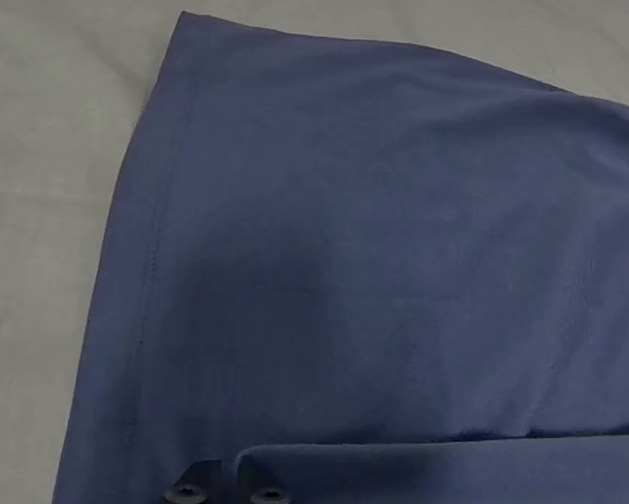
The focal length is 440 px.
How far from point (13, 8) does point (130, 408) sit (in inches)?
12.09

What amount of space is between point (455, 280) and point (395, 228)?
1.10 inches

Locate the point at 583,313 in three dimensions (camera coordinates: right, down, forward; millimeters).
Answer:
(105, 22, 151)

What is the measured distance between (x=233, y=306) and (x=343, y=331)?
0.114 ft

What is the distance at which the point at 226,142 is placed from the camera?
0.17 meters

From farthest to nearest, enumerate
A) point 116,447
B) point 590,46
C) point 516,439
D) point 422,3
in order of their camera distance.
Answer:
point 590,46 → point 422,3 → point 516,439 → point 116,447

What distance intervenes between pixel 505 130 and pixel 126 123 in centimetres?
17.6

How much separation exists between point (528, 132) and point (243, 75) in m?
0.14

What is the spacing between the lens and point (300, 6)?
260mm

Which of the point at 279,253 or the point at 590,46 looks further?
the point at 590,46

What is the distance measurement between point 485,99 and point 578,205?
2.79 inches

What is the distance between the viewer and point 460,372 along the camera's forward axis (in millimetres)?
132

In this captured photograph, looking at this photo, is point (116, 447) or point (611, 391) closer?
point (116, 447)

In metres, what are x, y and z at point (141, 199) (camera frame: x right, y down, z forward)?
(-0.061, -0.020, 0.148)

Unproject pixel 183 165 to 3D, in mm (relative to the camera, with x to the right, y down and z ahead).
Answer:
(-49, -33, 159)

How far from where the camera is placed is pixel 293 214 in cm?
15.3

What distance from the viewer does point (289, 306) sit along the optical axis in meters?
0.13

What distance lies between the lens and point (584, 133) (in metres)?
0.21

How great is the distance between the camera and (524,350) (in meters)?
0.14

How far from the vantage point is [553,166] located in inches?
7.58

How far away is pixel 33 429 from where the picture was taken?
0.328 ft

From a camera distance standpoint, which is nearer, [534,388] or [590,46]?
[534,388]

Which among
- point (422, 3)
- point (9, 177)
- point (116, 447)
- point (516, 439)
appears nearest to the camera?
point (116, 447)
